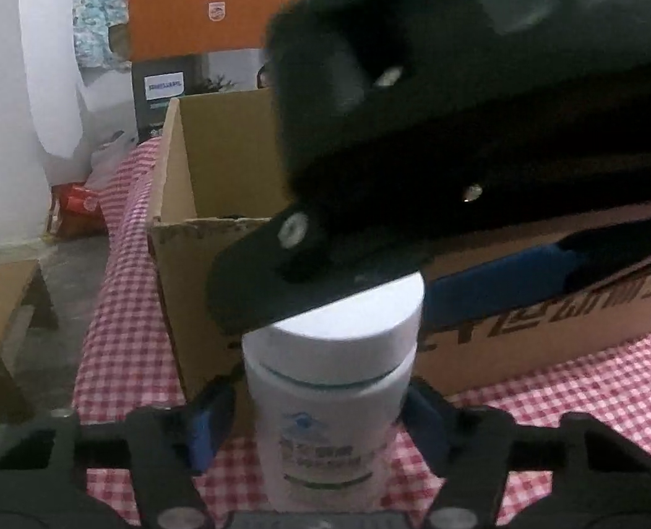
For the point at column 83, row 27 versus the point at column 315, row 502, closer to the camera is the point at column 315, row 502.
As the crow flies, the point at column 2, row 122 to the point at column 284, row 381 is 1457 mm.
Of the point at column 48, row 90 and the point at column 284, row 381, the more distant from the viewpoint is the point at column 48, row 90.
Checking the point at column 183, row 343 against the point at column 40, row 180, the one with less depth is the point at column 183, row 343.
